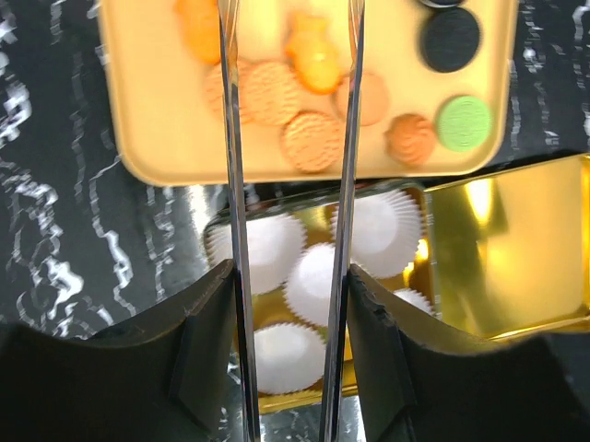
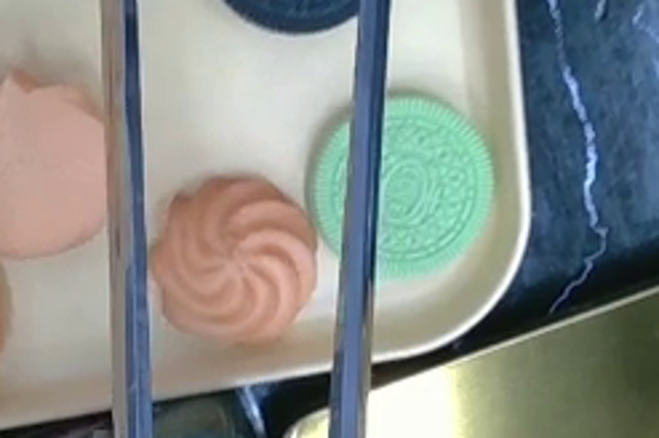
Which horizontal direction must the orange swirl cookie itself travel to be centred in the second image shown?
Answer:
Right
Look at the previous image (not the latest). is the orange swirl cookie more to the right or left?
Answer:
Right
